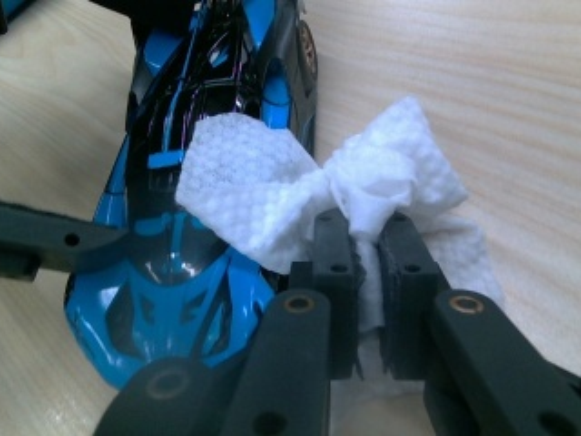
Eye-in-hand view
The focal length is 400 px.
Along the depth axis, the surface at (325, 108) lies beyond the wipe at (305, 195) by 6 centimetres.
Judging by eye, the surface at (571, 351) is 9 centimetres from the camera.
Of the surface at (411, 322) and the surface at (478, 275), the one with the larger depth is the surface at (478, 275).
